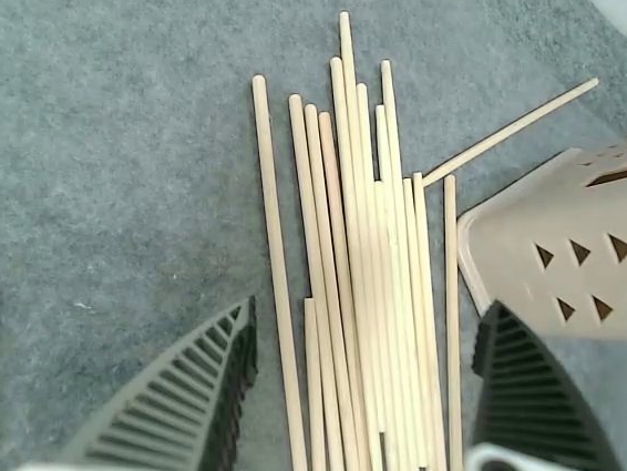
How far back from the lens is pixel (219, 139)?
about 8.1 in
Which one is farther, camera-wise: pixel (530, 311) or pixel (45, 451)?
pixel (530, 311)
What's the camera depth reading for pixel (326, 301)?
about 8.6 in
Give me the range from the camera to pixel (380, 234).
about 9.3 in
